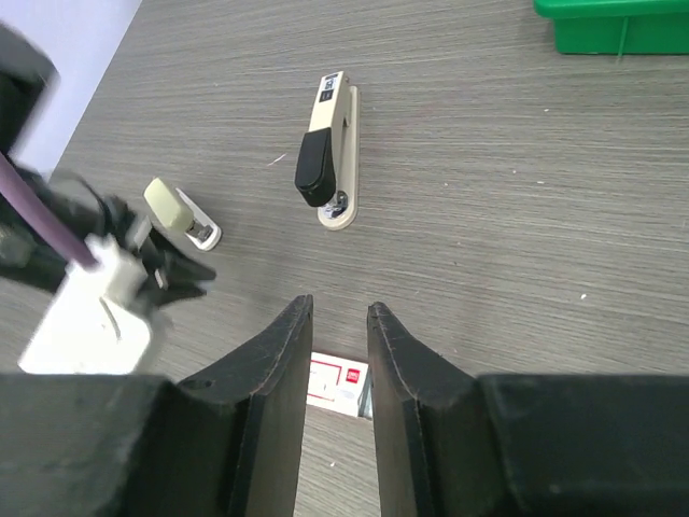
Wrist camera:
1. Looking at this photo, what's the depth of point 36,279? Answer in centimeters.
23.1 centimeters
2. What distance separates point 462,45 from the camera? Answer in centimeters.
38.8 centimeters
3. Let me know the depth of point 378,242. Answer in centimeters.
35.4 centimeters
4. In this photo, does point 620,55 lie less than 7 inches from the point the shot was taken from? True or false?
False
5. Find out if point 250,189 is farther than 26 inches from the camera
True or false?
False
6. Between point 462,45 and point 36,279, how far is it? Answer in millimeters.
382 millimeters
